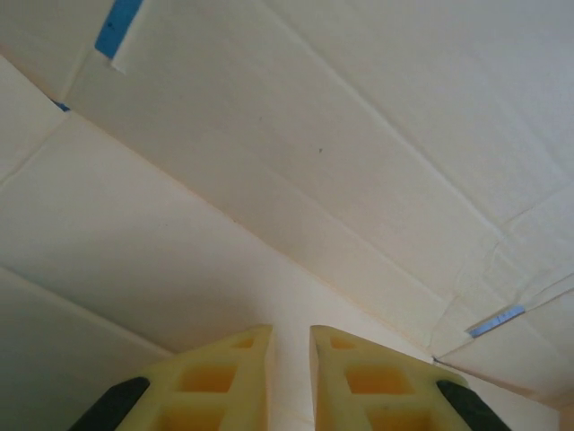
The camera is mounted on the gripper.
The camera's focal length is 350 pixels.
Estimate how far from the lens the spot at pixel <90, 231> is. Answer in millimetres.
The camera is 83 millimetres from the spot at pixel <90, 231>.
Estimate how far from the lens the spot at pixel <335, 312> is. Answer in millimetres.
The camera is 117 millimetres from the spot at pixel <335, 312>.
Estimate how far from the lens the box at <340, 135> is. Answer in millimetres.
The camera is 94 millimetres from the box at <340, 135>.
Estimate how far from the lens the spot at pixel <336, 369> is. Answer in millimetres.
The camera is 67 millimetres from the spot at pixel <336, 369>.
